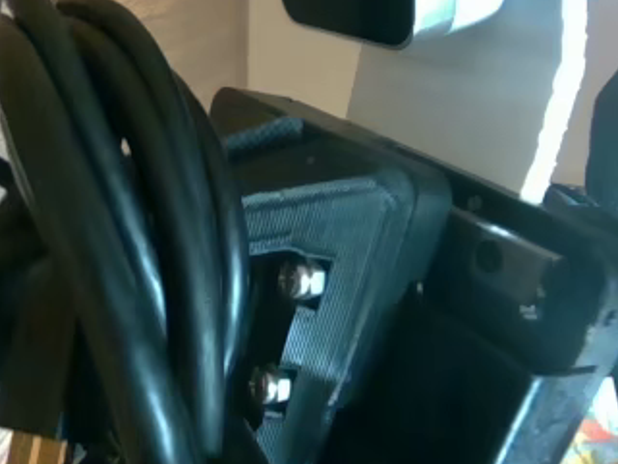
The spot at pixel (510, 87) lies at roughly 4.7 inches from the camera.
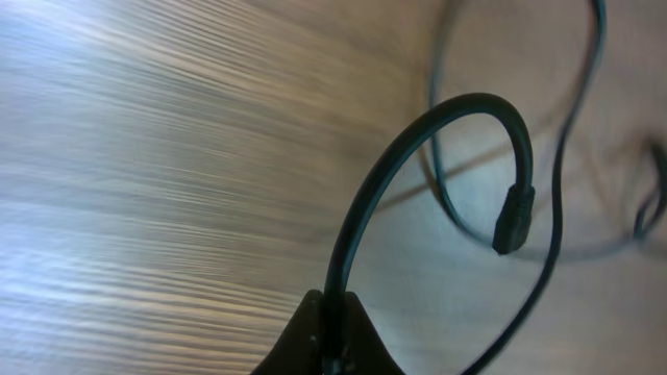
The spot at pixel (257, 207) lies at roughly 8.6 inches from the camera.
